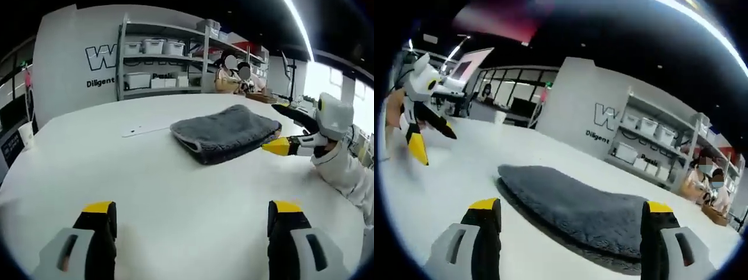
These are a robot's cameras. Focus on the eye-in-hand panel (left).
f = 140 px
The camera sees the white table seen at (143, 182) at a depth of 7.4 inches.
The spot at (158, 234) has a depth from the camera of 4.5 inches.
The range from the camera to the folded dark grey towel seen at (227, 132) is 11.7 inches.
Seen from the camera, the thin white strip seen at (143, 128) lies at a depth of 14.6 inches.
In camera coordinates, the spot at (109, 119) has a depth of 17.8 inches.
From the lens, the spot at (285, 175) is about 7.9 inches away.
The z-distance from the camera to the spot at (97, 129) is 14.3 inches.
